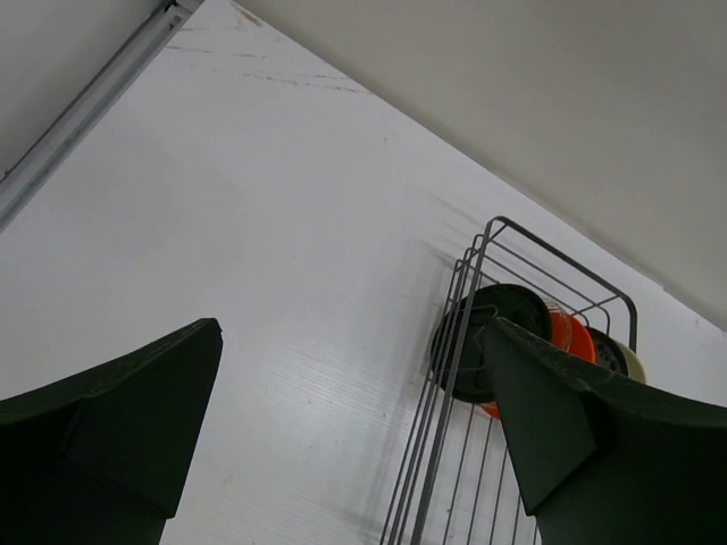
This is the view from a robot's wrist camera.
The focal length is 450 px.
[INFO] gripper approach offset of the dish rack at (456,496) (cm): 4.4
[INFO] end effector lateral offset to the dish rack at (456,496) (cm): right: 10.9
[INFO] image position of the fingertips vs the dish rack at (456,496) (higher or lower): higher
